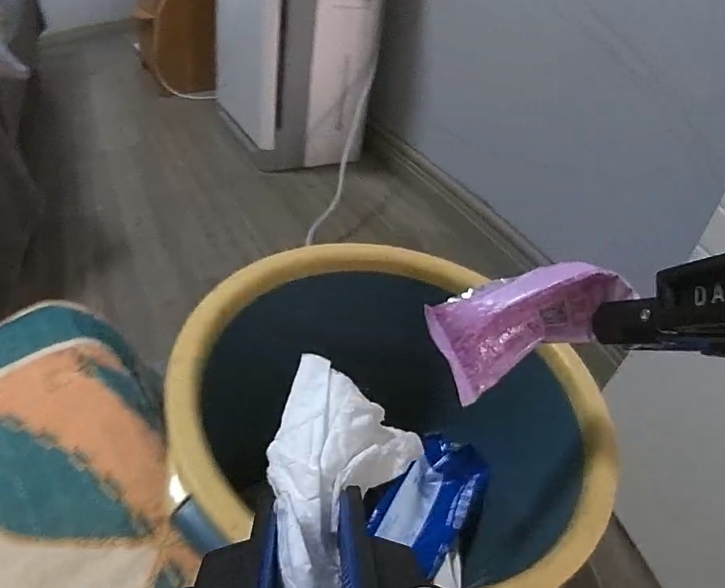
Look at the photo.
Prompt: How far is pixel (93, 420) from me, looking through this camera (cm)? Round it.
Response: 24 centimetres

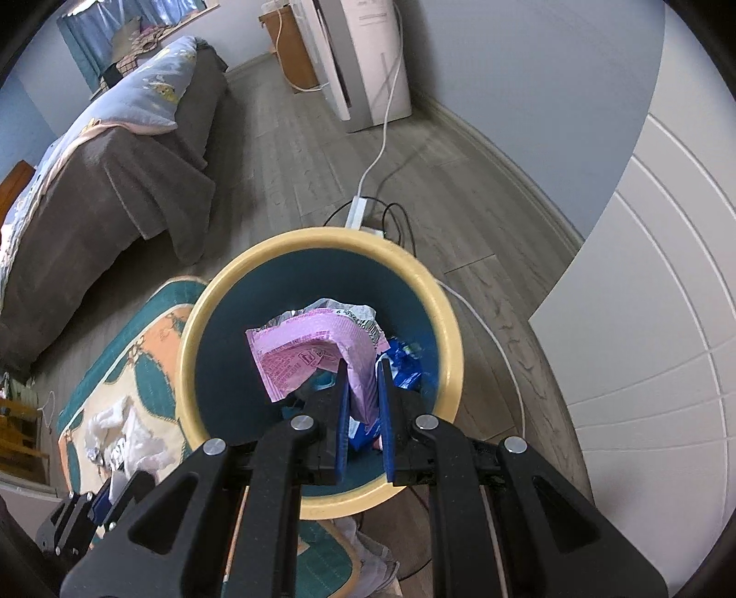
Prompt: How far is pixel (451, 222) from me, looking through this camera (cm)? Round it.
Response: 57 centimetres

